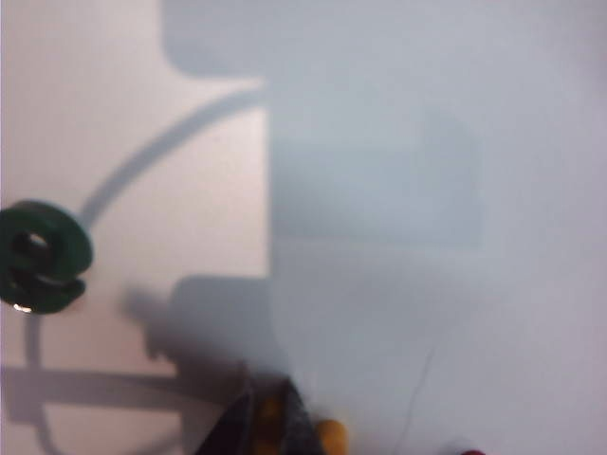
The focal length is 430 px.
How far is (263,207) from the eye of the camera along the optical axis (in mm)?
87

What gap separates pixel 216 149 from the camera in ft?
0.28

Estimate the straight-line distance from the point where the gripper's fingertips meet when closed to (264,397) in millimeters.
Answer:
8

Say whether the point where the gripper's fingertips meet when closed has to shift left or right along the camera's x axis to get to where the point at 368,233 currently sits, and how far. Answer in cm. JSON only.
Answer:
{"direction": "right", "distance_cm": 2.1}

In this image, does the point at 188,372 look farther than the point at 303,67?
Yes

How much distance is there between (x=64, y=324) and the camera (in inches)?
3.93

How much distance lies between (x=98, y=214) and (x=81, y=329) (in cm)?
2.9

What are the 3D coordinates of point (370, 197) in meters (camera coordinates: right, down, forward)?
(0.012, -0.006, 0.085)

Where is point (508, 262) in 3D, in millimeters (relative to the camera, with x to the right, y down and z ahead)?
(40, 7, 87)

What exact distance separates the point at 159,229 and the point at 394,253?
49 mm

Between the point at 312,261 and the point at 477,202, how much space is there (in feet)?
0.11

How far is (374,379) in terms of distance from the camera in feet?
0.33

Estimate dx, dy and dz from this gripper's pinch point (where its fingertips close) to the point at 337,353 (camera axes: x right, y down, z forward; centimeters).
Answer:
(1.5, -0.8, 0.2)

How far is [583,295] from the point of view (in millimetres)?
89

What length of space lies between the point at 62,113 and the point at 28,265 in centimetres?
3.2

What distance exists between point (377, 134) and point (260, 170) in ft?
0.08

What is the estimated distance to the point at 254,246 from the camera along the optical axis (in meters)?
0.09

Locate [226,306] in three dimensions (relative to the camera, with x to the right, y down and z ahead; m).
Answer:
(-0.018, 0.018, 0.095)

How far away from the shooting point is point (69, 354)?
103mm

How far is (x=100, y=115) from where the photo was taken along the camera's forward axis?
0.08 m

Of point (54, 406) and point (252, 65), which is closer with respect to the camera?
point (252, 65)

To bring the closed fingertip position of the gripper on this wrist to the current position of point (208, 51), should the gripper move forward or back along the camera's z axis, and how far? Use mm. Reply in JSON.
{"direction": "back", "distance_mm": 17}

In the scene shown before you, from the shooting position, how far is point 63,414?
109 millimetres

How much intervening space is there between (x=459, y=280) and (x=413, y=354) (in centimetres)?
2.0
